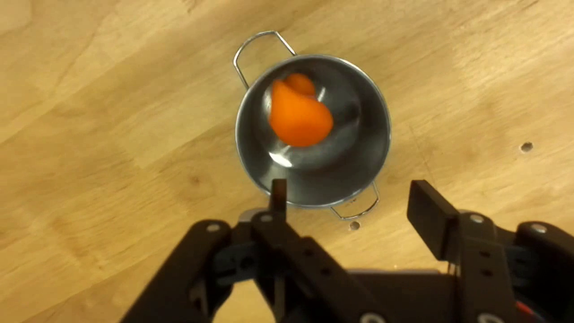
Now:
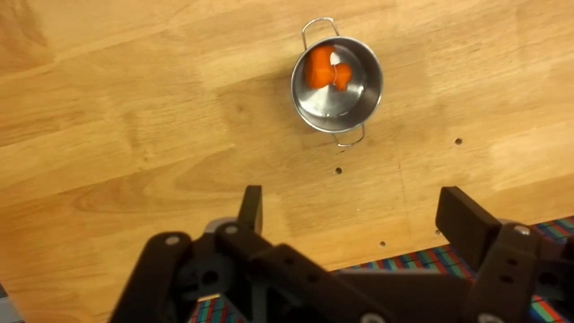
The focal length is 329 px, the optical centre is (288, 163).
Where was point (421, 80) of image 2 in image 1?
[448, 75]
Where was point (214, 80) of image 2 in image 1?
[147, 154]
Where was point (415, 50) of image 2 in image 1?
[429, 33]
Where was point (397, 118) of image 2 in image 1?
[423, 138]
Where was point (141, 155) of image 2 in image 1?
[92, 264]
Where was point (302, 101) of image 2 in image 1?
[273, 154]
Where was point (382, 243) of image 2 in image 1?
hidden
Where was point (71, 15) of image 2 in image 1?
out of view
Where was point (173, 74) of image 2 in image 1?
[91, 159]
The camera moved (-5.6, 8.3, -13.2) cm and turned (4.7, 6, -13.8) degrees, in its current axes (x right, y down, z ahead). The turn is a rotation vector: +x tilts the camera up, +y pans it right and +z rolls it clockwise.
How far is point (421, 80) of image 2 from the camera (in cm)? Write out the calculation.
Same point in image 1: (448, 75)
Lens distortion: small
With the camera's turn undone = (448, 75) rotated by (-4.7, -6, 13.8) degrees = (418, 140)
Disparity in y = 140 - 80 = 60 px
Pixels from centre = 140 - 163 = -23 px
Depth = (focal length × move down - pixels from centre × move ahead) / disparity = (329 × 8.3 - (-23) × (-13.2)) / 60 = (2730.7 - 303.6) / 60 = 2427.1 / 60 = 40.5 cm
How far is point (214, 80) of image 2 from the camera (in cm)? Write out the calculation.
Same point in image 1: (147, 154)
Lens distortion: small
With the camera's turn undone = (147, 154) rotated by (-4.7, -6, 13.8) degrees = (108, 142)
Disparity in x = 108 - 214 = -106 px
Pixels from centre = 108 - 288 = -180 px
Depth = (focal length × move right - pixels from centre × move ahead) / disparity = (329 × (-5.6) - (-180) × (-13.2)) / (-106) = (-1842.4 - 2376) / (-106) = -4218.4 / (-106) = 39.8 cm
